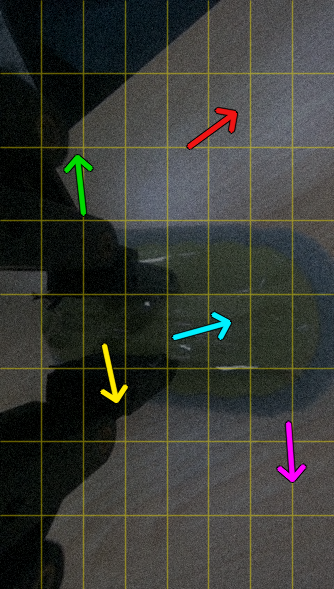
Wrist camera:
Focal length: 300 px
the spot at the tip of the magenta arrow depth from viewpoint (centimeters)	17
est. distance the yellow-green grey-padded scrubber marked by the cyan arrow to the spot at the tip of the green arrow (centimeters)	16
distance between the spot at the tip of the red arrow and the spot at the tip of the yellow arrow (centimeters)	17
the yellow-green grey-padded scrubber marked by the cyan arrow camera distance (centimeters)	9
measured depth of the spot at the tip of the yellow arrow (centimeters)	8
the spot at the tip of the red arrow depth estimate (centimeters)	17
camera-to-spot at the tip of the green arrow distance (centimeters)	19
